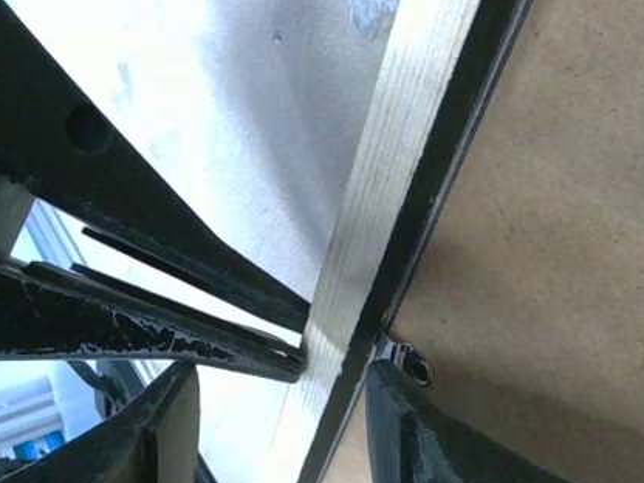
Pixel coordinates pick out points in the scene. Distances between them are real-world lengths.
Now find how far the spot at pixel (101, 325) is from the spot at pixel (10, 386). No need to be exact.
24 inches

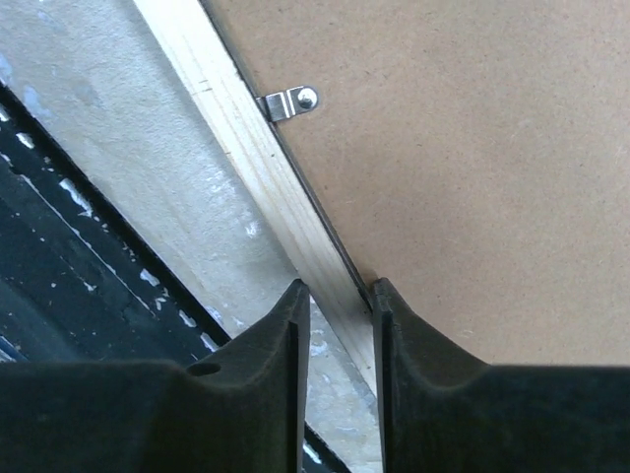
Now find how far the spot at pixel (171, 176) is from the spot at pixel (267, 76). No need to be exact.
2 inches

